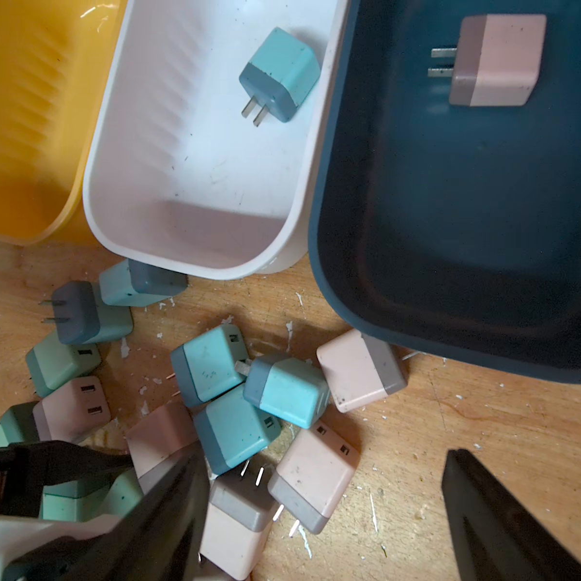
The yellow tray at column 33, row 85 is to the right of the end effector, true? Nope
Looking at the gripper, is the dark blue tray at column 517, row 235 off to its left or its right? Right
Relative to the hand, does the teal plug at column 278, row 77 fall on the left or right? Left
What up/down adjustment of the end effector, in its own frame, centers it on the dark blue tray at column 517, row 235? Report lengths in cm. Up: 2.4 centimeters
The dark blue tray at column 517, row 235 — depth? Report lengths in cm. 19.9 centimeters
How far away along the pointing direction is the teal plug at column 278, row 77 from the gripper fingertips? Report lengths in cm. 20.2 centimeters
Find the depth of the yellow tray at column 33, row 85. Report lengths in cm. 31.4 centimeters
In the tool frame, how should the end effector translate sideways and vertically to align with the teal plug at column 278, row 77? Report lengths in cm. Left: 3.5 centimeters, then up: 10.6 centimeters
